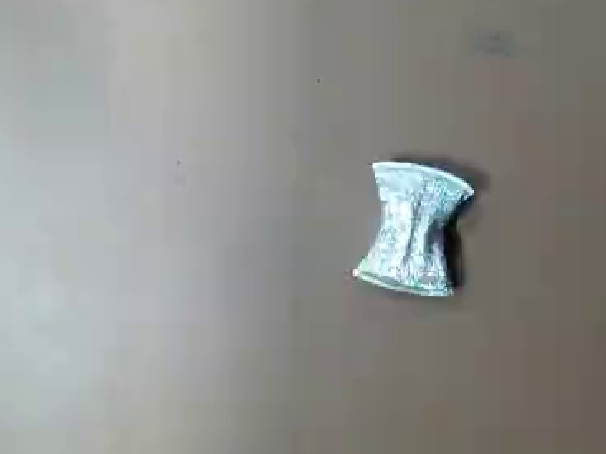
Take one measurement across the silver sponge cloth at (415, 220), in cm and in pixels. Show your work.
True size ≈ 11.9 cm
Endpoints: (403, 291), (425, 166)
Size in pixels = √((425 - 403)² + (291 - 166)²) = 127 px
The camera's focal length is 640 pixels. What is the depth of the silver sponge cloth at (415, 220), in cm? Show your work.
Depth = focal length · true size / size in pixels = 640 · 11.9 / 127 = 60.0 cm
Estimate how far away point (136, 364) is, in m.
0.644
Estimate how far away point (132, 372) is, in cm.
64.5
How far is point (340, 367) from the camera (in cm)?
63.6
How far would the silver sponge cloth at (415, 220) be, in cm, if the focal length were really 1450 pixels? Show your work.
Depth = focal length · true size / size in pixels = 1450 · 11.9 / 127 = 135.9 cm
